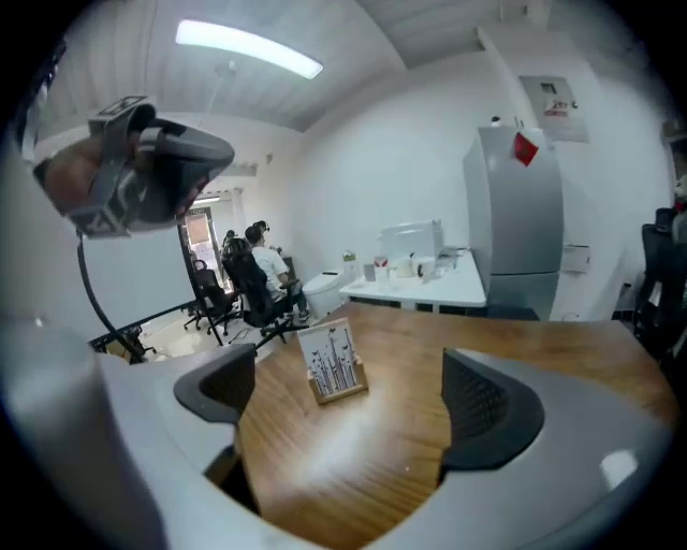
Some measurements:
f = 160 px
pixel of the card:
330,357
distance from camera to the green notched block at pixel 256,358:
Not in frame.
